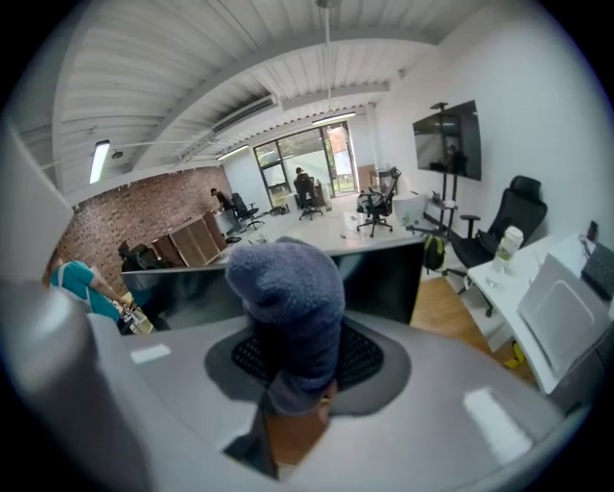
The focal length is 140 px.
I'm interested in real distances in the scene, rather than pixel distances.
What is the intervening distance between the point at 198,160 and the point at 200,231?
2841 millimetres

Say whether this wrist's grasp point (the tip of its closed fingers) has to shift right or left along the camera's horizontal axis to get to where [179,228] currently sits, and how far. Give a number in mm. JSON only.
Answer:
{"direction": "left", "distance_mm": 2186}

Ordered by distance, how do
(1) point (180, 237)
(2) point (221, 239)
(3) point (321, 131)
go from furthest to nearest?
1. (3) point (321, 131)
2. (2) point (221, 239)
3. (1) point (180, 237)

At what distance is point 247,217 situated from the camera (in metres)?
4.234

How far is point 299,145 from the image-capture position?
14.271 feet

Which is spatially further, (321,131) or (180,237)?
(321,131)

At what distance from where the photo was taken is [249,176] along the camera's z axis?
4893 millimetres

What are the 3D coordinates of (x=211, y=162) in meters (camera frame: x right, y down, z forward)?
(-3.195, -2.615, 3.956)

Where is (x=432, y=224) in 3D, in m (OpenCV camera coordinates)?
(2.143, -0.289, 2.016)

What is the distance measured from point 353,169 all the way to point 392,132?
192.3 cm

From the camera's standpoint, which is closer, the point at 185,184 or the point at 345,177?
the point at 185,184

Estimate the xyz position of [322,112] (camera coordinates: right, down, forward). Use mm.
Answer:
(465, -3839, 3471)

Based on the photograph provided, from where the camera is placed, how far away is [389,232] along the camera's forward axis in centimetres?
217.5

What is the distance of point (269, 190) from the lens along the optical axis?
5210 mm

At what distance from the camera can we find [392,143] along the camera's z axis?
8.847ft

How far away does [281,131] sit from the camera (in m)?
3.875

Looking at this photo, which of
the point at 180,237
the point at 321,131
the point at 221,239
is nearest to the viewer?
the point at 180,237

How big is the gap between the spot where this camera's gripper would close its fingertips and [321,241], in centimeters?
238.3

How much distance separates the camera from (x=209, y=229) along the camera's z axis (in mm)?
2552

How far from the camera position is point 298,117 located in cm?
353.0

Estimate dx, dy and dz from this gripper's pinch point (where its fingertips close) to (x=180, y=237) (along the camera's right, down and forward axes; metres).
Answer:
(-2.167, -0.112, 1.911)

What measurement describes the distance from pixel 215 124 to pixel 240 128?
52.6 centimetres

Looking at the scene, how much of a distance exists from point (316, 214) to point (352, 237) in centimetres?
169.9

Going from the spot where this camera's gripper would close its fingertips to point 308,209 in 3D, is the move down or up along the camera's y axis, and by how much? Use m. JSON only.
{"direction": "up", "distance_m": 0.902}

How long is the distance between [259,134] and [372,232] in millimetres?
4614

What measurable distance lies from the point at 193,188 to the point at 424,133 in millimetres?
5188
